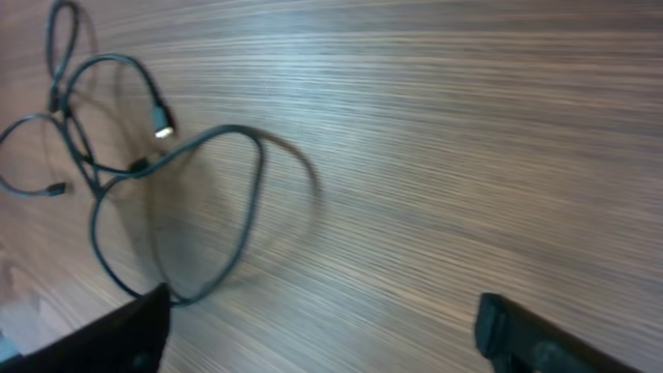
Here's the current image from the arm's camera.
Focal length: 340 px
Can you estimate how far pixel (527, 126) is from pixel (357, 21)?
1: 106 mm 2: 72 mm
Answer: 1
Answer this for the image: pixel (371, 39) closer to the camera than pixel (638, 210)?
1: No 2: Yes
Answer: 1
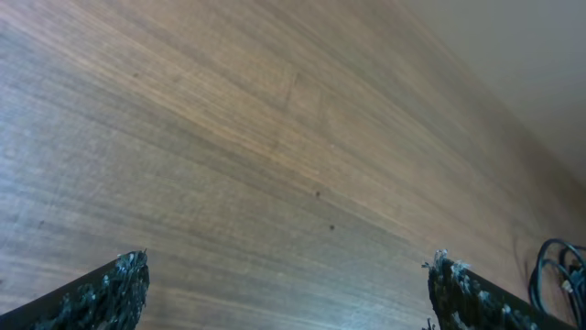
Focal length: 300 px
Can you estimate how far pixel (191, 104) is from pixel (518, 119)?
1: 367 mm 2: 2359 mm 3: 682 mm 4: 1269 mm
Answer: 3
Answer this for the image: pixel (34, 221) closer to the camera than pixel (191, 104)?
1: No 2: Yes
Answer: 2
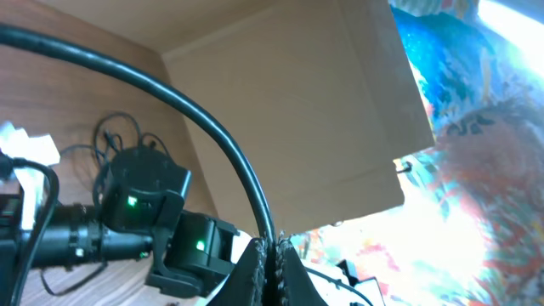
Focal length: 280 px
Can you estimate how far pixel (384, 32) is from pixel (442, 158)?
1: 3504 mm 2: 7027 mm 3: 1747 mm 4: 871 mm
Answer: 3
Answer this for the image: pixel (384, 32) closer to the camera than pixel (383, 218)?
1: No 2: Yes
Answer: 2
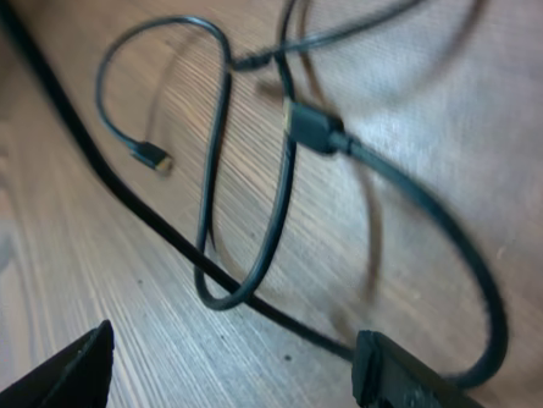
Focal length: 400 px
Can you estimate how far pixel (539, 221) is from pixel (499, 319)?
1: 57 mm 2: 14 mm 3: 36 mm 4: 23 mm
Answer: 3
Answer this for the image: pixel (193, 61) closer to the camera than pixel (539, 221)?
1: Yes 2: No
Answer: 2
